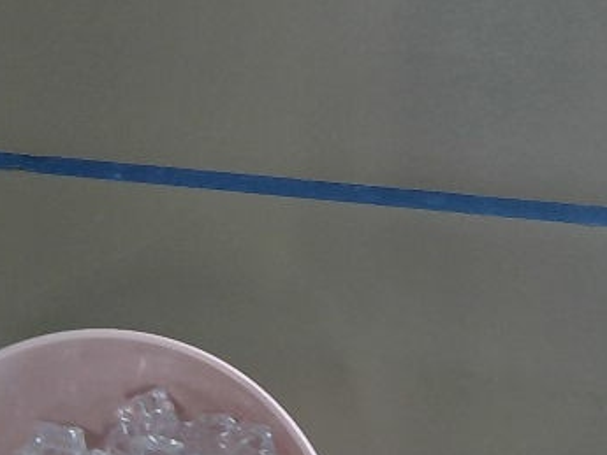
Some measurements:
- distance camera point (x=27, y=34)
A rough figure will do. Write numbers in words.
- Forty-eight centimetres.
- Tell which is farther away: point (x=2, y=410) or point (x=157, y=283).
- Point (x=157, y=283).
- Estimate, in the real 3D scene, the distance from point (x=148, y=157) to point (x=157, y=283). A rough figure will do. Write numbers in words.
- Seven centimetres.
